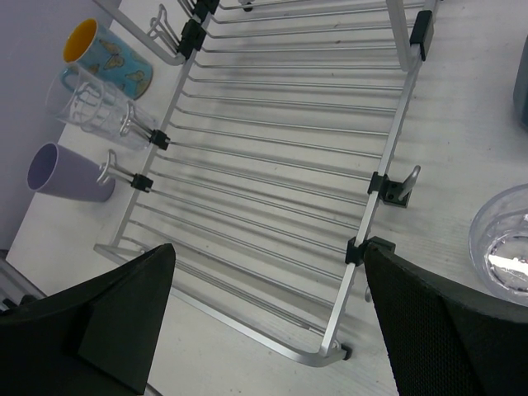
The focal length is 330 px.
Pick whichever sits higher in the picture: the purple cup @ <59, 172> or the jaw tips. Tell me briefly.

The purple cup @ <59, 172> is higher in the picture.

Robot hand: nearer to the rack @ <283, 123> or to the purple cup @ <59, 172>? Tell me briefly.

the rack

